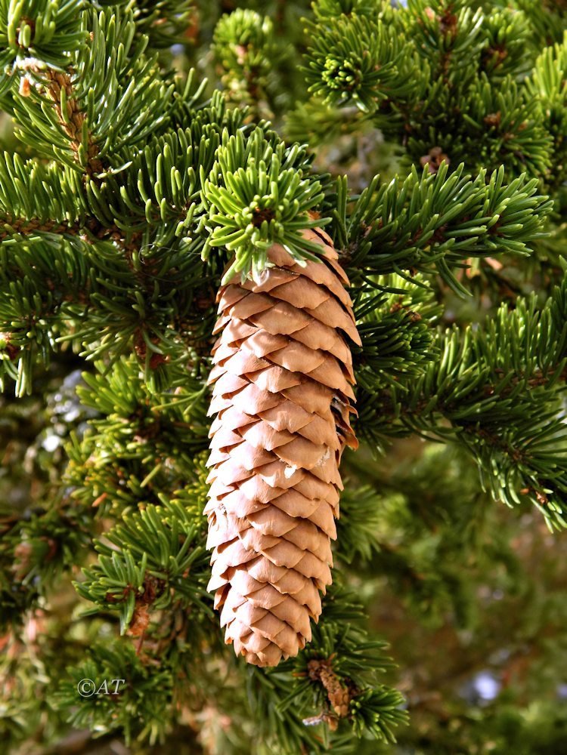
the camera and the hanging pine cone at x=277, y=449 less than 100 mm apart?
A) No
B) Yes
=> A
Where along the depth axis is the surface at x=175, y=517, counting from the camera?
A) 579 mm
B) 1728 mm
C) 335 mm
D) 1000 mm
=> C
What is the distance between the surface at x=137, y=298 and the hanging pine cone at x=277, y=449, measured point to point?
A) 66 mm
B) 32 mm
=> A
how far behind the surface at x=274, y=517, depth-wise, is the surface at x=463, y=131?
A) 86 mm
B) 141 mm
=> A
Tell me the distance from the viewpoint to the surface at x=137, y=298.
A) 164 mm
B) 634 mm
C) 322 mm
=> C
